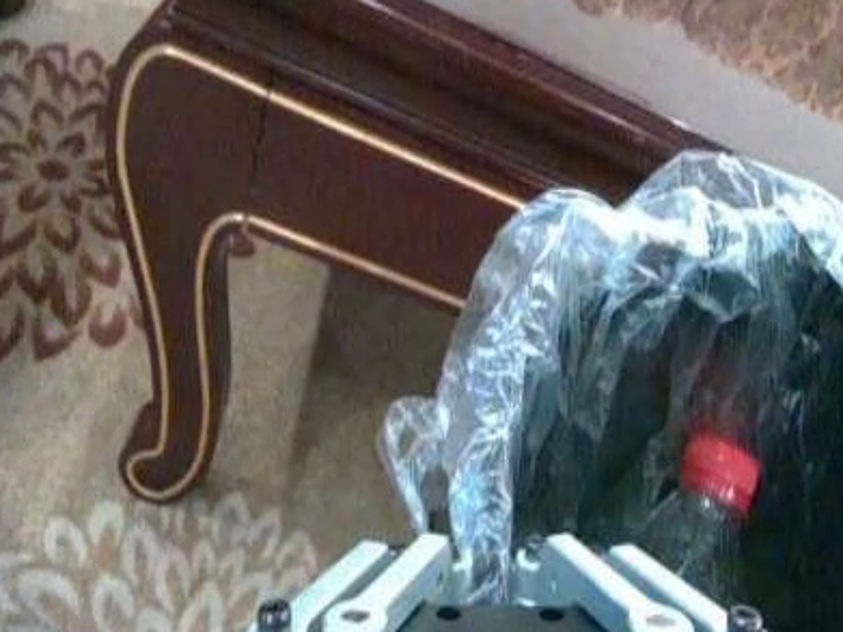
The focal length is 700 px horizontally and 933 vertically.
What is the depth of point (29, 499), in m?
0.711
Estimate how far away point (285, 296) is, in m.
1.025
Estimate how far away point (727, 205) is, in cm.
24.1
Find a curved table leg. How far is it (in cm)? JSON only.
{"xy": [188, 119], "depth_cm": 55.6}
